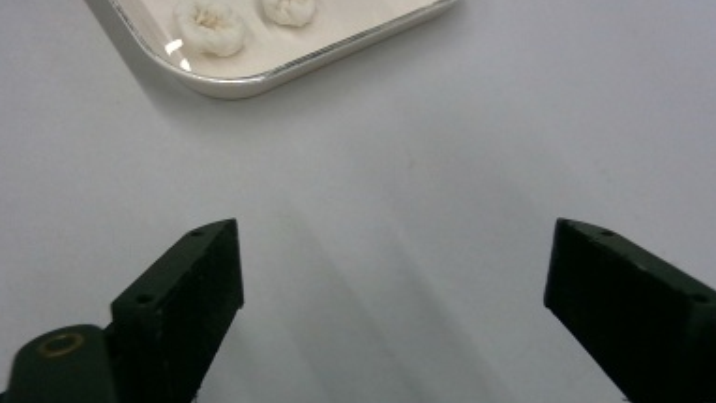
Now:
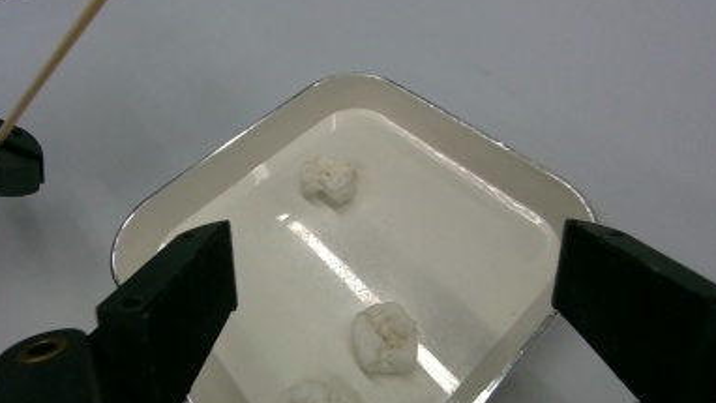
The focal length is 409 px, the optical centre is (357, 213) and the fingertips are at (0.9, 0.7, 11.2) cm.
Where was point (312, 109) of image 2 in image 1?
out of view
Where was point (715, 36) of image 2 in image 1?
out of view
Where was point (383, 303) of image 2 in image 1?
out of view
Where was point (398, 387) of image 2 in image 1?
[289, 38]
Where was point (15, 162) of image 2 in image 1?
out of view
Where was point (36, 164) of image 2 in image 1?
out of view
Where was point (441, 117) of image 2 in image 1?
out of view
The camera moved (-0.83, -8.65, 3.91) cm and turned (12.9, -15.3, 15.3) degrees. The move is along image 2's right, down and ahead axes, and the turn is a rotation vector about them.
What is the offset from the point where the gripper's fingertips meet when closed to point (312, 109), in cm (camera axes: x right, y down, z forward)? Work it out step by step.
In image 1: out of view, so can't triangulate
Depth ≈ 20.9 cm
Right of the camera = (x - centre x) × depth / focal length = (312 - 357) × 20.9 / 409 = -2.3 cm
Down from the camera = (y - centre y) × depth / focal length = (109 - 213) × 20.9 / 409 = -5.3 cm
Offset = (right, down, depth) - fingertips = (-2.3, -5.3, 20.9) - (0.9, 0.7, 11.2) = (-3.2, -6.0, 9.7) cm
Is that point where the fingertips would close? no
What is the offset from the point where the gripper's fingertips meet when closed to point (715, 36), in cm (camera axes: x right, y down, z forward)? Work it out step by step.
In image 1: out of view, so can't triangulate
Depth ≈ 21.6 cm
Right of the camera ≈ 19.1 cm
Down from the camera ≈ -9.4 cm
Offset = (right, down, depth) - fingertips = (19.1, -9.4, 21.6) - (0.9, 0.7, 11.2) = (18.2, -10.1, 10.4) cm
Is that point where the fingertips would close? no
